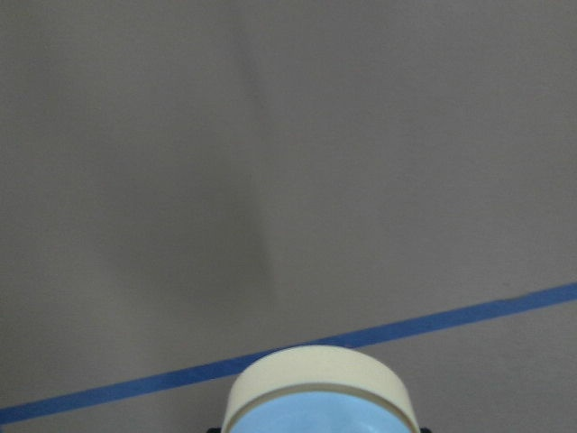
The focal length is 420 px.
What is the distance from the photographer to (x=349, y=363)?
12.2cm

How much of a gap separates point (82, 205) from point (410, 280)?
0.186m

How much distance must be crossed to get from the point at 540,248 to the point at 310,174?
133 mm

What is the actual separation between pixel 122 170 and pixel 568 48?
0.243 metres

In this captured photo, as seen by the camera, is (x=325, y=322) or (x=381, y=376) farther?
(x=325, y=322)

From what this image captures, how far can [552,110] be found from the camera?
219 mm

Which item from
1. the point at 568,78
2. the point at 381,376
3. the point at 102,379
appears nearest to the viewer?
the point at 381,376

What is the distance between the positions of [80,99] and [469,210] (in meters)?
0.217

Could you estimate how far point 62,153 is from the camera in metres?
0.227

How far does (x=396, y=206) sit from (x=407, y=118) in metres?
0.047

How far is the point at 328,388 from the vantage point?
0.373 ft

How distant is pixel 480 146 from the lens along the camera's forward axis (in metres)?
0.222

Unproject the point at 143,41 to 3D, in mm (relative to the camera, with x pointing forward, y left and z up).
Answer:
(217, 75, 92)

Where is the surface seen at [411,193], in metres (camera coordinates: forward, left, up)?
(0.226, -0.066, 0.013)

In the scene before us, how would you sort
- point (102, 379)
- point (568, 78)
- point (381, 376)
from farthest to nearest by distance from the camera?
point (102, 379)
point (568, 78)
point (381, 376)

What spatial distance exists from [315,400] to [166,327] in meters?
0.149

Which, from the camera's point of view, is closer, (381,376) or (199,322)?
(381,376)

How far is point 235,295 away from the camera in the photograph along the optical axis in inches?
9.25

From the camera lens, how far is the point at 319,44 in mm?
215

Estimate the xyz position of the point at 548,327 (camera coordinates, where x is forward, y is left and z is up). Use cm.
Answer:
(23.5, -14.7, -6.2)

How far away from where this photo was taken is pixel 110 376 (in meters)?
0.241

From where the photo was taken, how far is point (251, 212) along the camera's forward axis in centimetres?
22.9

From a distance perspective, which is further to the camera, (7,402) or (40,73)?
(7,402)
